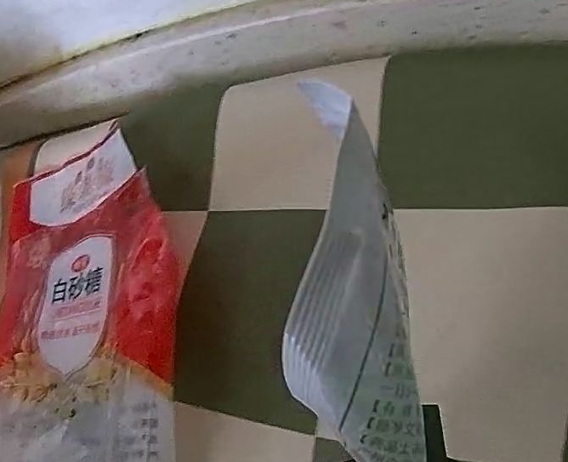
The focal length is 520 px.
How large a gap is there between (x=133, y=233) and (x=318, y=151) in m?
0.096

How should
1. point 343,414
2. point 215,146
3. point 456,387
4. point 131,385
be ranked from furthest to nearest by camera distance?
point 215,146
point 131,385
point 456,387
point 343,414

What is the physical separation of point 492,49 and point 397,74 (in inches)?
1.76

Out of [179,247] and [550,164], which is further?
[179,247]

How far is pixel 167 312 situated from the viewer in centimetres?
22.2

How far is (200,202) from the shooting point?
24.7 cm

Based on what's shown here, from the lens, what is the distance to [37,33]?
1.024 ft

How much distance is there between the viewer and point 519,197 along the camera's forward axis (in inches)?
6.90

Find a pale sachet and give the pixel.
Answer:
[352,293]

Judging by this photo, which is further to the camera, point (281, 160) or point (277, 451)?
point (281, 160)

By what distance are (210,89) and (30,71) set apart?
0.563 feet

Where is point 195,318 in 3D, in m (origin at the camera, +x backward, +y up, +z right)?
(-0.222, -0.037, -0.039)

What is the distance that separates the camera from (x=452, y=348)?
0.165 metres

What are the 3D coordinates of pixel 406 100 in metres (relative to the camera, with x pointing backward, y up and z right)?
(-0.218, 0.057, 0.051)

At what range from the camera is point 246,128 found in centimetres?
25.5

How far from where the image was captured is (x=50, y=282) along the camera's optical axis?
0.265 meters

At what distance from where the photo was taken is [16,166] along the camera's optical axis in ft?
1.123

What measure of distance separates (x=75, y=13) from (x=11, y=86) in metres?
0.119
